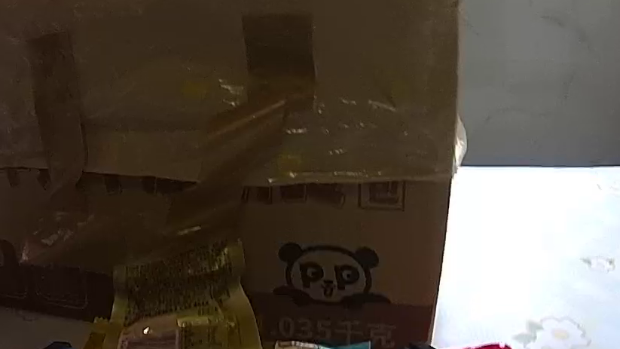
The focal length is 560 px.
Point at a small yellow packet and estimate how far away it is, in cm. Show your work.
Pixel: (184, 324)
Endpoints: (105, 335), (250, 306)
Apparent span = sqrt((250 - 105)^2 + (335 - 306)^2) = 148 px
Physical span: about 5.6 cm
Depth = focal length * physical span / apparent span = 560 * 5.6 / 148 = 21.2 cm
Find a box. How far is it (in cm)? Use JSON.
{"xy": [233, 55], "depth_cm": 22.2}
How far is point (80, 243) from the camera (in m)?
0.246
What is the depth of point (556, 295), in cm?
29.8
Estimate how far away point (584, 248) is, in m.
0.340
